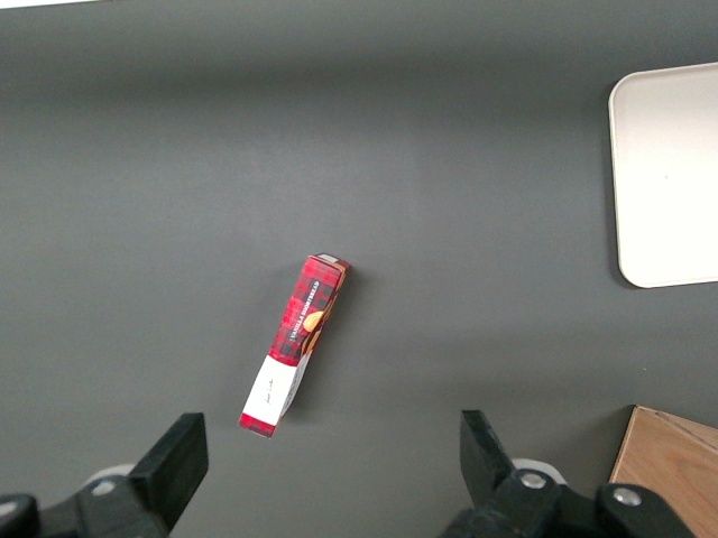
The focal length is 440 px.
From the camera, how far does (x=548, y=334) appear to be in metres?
0.563

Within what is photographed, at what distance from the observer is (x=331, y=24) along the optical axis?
1.783ft

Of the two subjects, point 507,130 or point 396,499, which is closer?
point 507,130

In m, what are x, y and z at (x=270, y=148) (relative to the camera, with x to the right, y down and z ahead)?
(-0.117, -0.162, 0.556)

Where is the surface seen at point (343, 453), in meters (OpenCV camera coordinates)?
(-0.025, 0.240, 0.584)

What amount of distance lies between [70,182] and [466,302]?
0.539 meters

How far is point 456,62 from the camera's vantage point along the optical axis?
0.541 m

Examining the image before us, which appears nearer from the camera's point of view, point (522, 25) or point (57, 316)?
point (522, 25)

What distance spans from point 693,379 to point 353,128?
0.547 metres

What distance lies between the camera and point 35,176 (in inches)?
22.26

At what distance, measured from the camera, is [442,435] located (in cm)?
58.3

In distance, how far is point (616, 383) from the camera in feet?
1.850

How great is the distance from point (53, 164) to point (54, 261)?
128mm

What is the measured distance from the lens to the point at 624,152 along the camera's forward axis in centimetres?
54.2

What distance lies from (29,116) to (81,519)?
653 millimetres

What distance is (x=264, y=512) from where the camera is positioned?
0.597 metres

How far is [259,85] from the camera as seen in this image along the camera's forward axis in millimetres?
551

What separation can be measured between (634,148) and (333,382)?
48.6cm

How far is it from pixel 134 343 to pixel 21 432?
0.666 ft

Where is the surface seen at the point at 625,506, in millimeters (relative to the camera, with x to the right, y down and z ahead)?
(54, 48, 89)

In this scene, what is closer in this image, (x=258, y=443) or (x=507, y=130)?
(x=507, y=130)
